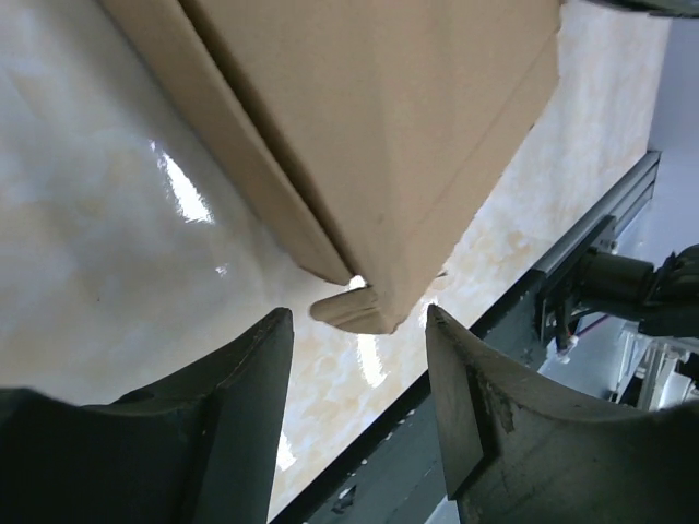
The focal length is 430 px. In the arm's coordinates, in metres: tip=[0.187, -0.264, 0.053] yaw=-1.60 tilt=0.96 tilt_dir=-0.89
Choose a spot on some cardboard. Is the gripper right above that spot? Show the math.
Cardboard: at (367, 120)
Going straight down, the gripper lands at: (284, 288)
Error right in the image: about 0.004 m
Error up in the image: about 0.065 m
Image right, in the arm's axes = (cos(yaw), sin(yaw)) = (cos(-1.60), sin(-1.60)) = (-0.029, -1.000)
Image up, in the arm's axes = (-sin(yaw), cos(yaw)) = (1.000, -0.029)
Move = error right * image right + error up * image up = 0.004 * (-0.029, -1.000) + 0.065 * (1.000, -0.029) = (0.065, -0.006) m
Goal = tip + move = (0.187, -0.264) + (0.065, -0.006) = (0.252, -0.270) m
Distance to move = sqrt(0.065^2 + (-0.006)^2) = 0.065 m
Lined up (within 0.02 m)? 0.065 >= 0.02, so no
